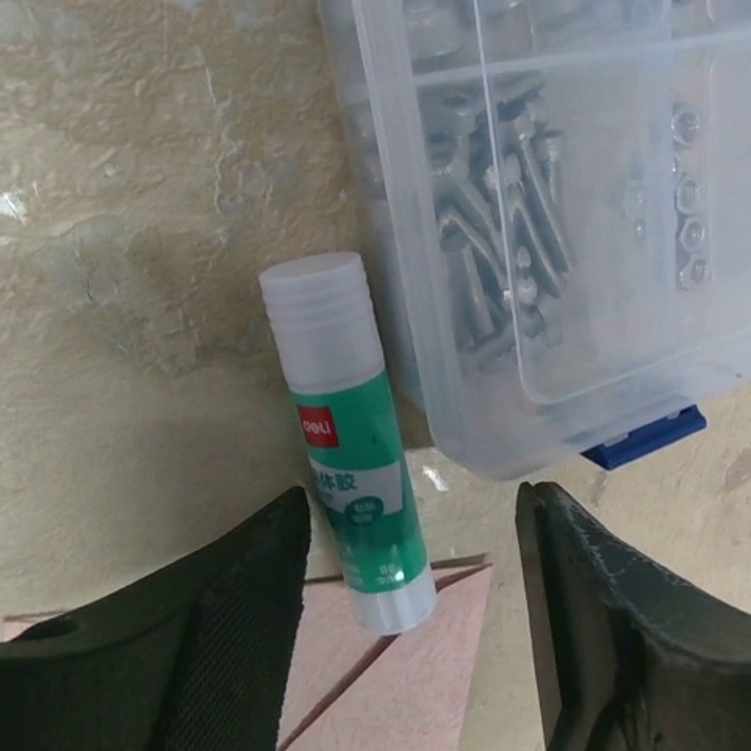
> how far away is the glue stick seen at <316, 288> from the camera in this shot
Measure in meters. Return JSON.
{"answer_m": 0.120}
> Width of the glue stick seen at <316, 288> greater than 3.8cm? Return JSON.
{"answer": false}
